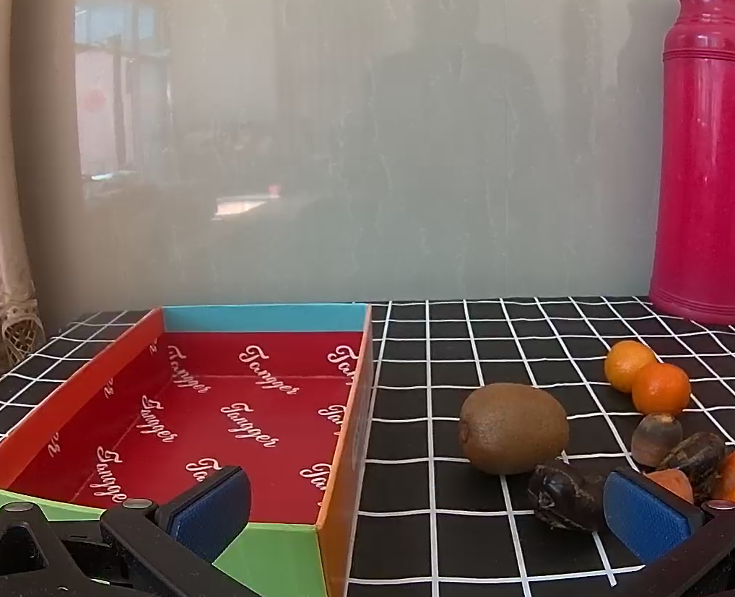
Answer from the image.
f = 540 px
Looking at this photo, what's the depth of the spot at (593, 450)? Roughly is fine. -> 28cm
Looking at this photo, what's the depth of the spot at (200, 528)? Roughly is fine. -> 10cm
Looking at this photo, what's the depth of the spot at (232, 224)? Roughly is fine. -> 60cm
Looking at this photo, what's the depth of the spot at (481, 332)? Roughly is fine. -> 47cm
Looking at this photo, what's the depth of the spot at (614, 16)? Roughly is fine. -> 49cm
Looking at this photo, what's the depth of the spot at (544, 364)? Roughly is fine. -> 40cm
